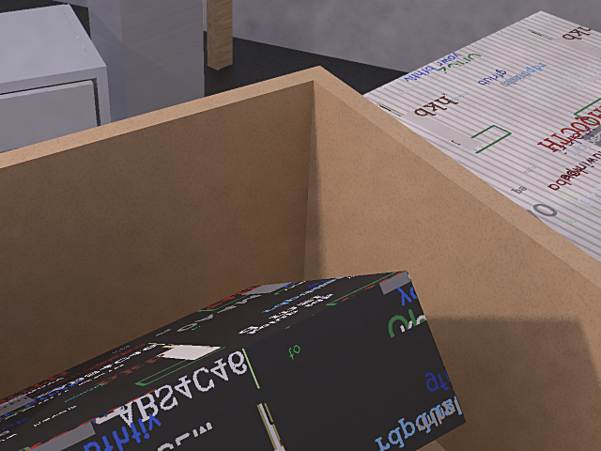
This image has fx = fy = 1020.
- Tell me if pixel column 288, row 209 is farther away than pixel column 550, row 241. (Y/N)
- Y
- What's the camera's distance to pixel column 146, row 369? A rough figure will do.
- 421 mm
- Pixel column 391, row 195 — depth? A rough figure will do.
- 548 mm
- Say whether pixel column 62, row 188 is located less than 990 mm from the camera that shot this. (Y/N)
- Y
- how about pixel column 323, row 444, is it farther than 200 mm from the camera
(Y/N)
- Y
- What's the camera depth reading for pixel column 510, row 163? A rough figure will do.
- 837 mm
